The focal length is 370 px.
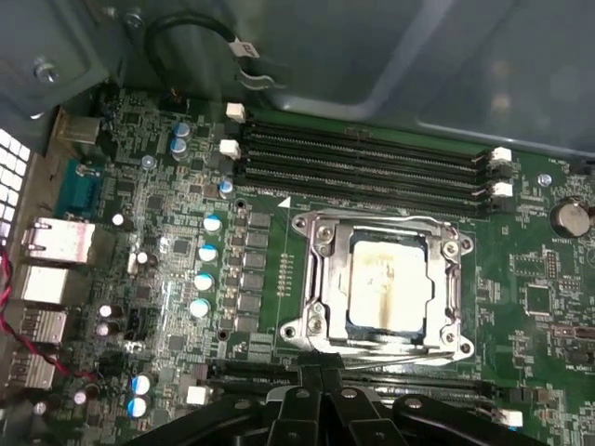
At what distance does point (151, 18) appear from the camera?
151mm

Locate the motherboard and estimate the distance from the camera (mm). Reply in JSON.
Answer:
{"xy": [157, 270], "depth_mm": 184}

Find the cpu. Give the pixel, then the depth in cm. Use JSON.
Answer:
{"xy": [389, 283], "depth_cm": 19.1}

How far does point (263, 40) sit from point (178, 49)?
0.040m

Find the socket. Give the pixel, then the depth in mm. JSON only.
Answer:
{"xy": [316, 321], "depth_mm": 185}

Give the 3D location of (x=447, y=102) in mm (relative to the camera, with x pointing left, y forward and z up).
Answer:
(-78, 191, 65)

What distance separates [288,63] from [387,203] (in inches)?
3.55

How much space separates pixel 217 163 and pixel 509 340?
18.8 cm

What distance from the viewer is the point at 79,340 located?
17.2cm

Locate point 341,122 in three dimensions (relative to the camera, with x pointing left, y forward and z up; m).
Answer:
(-0.026, 0.215, 0.062)

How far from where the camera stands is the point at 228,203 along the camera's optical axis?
0.196 m

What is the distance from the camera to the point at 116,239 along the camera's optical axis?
0.183m

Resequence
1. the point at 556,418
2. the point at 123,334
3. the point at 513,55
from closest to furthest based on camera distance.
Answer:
the point at 513,55, the point at 123,334, the point at 556,418

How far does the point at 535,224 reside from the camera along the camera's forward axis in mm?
219

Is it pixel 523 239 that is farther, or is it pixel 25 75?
pixel 523 239

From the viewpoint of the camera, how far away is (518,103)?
0.608 feet

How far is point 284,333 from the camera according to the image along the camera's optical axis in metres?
0.186

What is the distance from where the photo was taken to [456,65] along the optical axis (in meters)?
0.163

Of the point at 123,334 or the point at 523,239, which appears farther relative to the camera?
the point at 523,239
